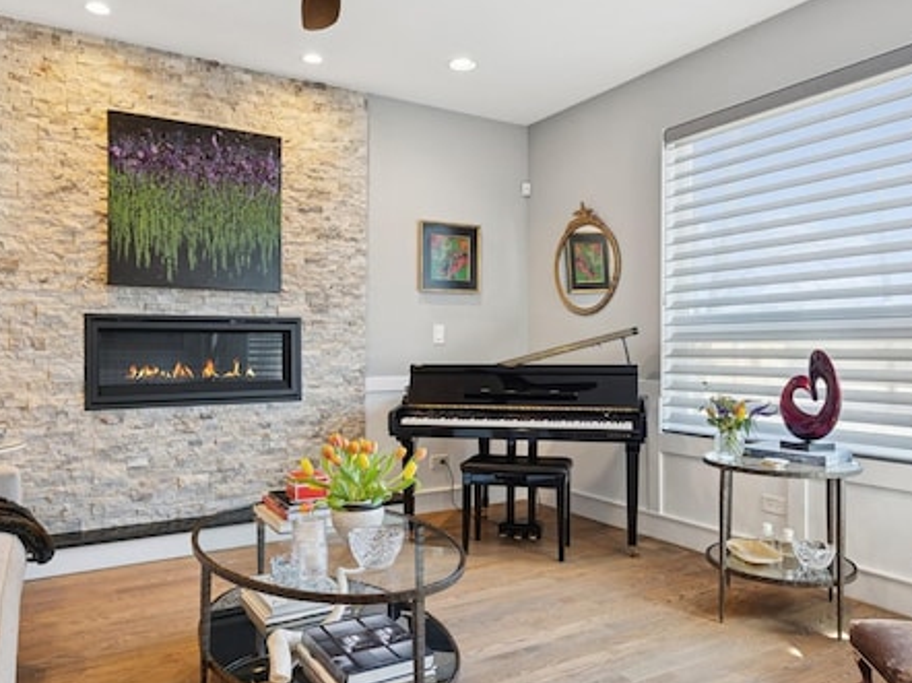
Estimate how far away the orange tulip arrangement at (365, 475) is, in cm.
207.4
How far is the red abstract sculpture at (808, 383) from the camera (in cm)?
293.2
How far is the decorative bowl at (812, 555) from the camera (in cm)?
283.0
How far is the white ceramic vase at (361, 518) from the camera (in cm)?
204.5
